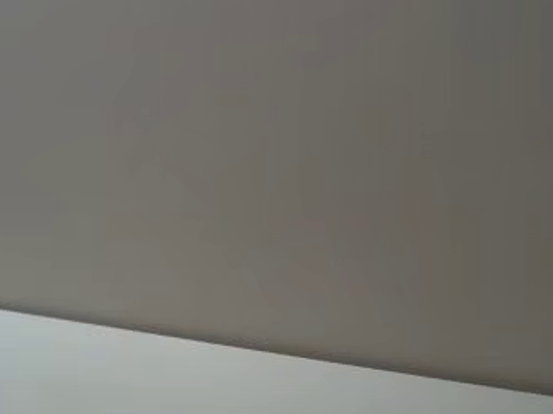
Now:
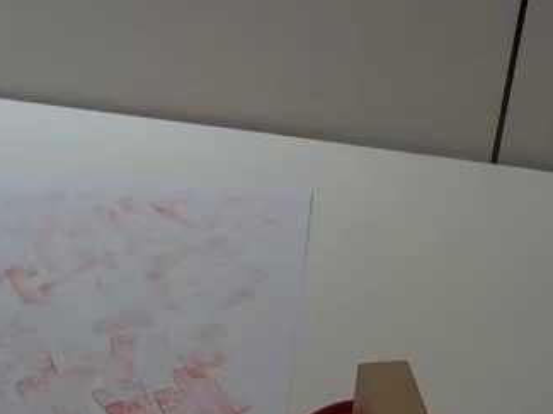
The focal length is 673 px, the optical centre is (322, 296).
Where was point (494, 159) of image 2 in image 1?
out of view
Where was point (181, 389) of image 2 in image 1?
out of view
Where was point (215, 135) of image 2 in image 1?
[306, 368]
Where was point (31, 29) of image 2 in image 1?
[147, 275]
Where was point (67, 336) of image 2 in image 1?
out of view
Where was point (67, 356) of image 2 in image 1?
out of view
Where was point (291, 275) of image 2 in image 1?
out of view
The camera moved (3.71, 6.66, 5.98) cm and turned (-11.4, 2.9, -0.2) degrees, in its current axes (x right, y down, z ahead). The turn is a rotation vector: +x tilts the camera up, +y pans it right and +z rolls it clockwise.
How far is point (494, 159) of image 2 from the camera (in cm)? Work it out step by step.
In image 1: out of view, so can't triangulate
Depth ≈ 46.9 cm
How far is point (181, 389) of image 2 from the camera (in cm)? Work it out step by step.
In image 1: out of view, so can't triangulate
Depth ≈ 27.7 cm
